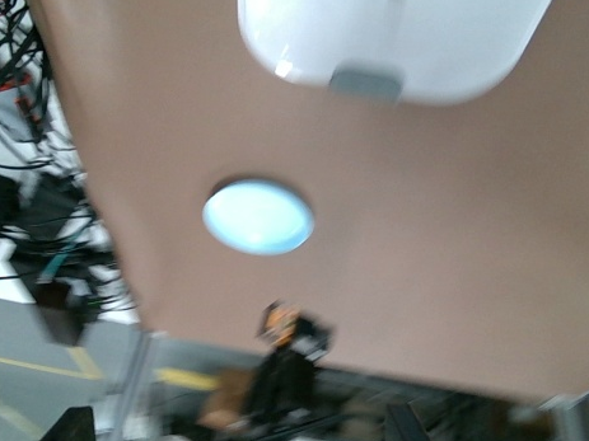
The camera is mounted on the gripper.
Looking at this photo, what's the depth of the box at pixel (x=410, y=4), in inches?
That's 15.2 inches.

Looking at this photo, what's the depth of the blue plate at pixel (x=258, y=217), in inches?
That's 34.6 inches.

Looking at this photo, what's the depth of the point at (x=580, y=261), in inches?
That's 33.2 inches.

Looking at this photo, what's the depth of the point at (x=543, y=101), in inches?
That's 24.3 inches.

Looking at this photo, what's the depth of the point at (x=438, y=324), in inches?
That's 42.6 inches.

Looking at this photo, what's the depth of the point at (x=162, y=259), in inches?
That's 41.2 inches.

